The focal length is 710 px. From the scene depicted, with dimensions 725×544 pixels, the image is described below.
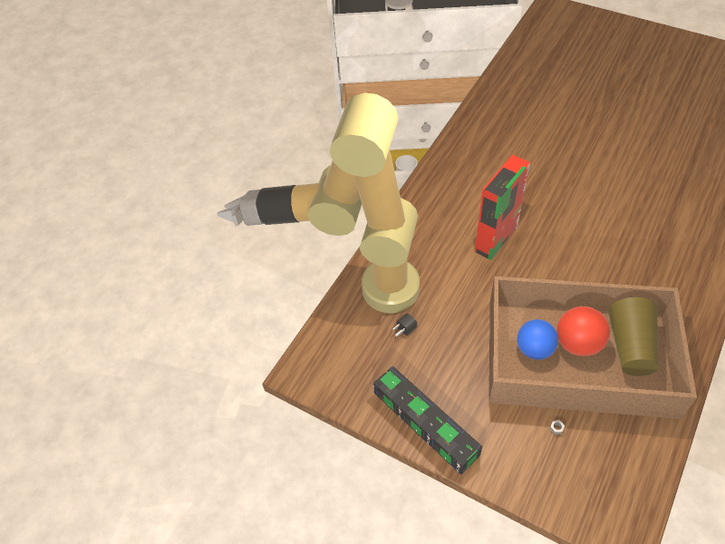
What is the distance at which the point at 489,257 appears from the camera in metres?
1.308

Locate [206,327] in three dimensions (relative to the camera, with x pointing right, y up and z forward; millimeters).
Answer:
(-474, -169, 2139)

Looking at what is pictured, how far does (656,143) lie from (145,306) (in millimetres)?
1526

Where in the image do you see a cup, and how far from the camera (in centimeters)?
[635,335], 112.4 centimeters

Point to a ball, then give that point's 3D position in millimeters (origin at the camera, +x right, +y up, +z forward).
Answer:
(537, 339), at (282, -109, 1137)

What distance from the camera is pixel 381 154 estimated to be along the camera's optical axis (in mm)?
952

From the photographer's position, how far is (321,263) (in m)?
2.263

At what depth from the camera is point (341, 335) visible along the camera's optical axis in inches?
48.60

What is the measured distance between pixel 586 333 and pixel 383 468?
0.894 m

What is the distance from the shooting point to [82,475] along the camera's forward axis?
1.882 meters

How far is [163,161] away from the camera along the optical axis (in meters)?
2.572

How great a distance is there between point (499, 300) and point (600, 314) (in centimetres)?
17.7

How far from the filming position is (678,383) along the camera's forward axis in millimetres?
1116

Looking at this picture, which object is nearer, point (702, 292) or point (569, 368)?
point (569, 368)

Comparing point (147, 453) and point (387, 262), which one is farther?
point (147, 453)

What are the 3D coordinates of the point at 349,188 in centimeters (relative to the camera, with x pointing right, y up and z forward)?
(-2.0, 12.6, 105.9)

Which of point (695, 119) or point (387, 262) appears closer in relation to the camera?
point (387, 262)

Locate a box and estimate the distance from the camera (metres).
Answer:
(427,420), 1.091 metres

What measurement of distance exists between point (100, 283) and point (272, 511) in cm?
95.6

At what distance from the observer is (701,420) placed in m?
1.889
